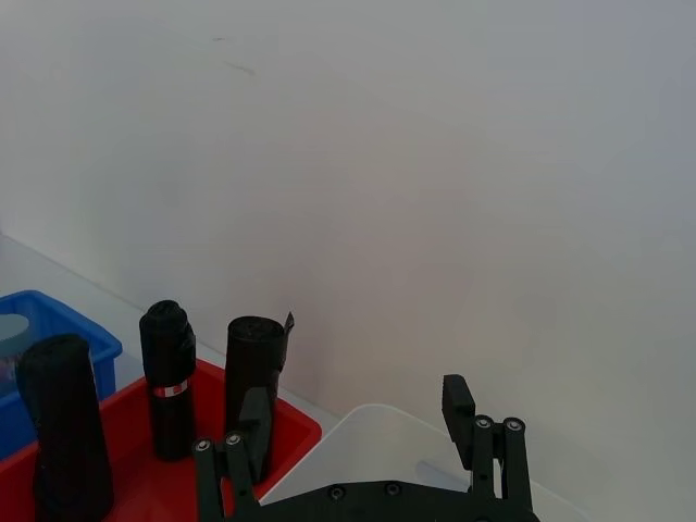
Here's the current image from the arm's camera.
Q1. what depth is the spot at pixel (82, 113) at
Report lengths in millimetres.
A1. 564

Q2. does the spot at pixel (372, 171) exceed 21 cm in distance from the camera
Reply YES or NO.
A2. YES.

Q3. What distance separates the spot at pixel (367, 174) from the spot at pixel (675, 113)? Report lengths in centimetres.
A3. 22.4

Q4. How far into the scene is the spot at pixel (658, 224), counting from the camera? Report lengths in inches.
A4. 11.4

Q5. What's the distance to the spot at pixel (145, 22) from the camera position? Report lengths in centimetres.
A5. 46.2

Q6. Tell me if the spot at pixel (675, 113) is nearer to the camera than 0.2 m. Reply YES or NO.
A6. NO.

